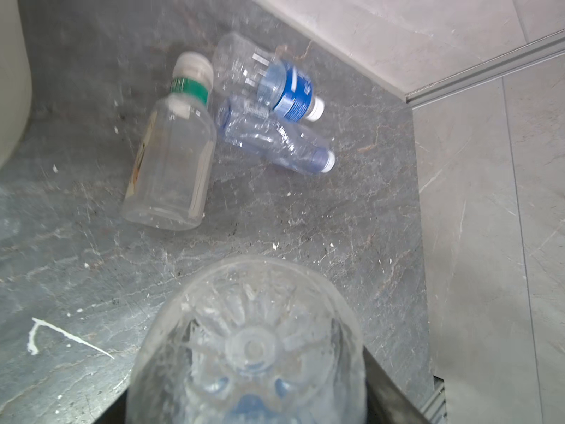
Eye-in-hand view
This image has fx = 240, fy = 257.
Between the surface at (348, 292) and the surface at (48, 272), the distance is forty-one centimetres.
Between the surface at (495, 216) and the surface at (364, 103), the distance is forty-one centimetres.
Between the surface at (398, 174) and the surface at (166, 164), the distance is fifty-six centimetres.
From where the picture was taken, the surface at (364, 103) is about fifty-two centimetres away.
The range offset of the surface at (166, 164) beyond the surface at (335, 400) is twelve centimetres.
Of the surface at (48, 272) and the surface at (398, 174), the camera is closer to the surface at (48, 272).
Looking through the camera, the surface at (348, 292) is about forty-four centimetres away.
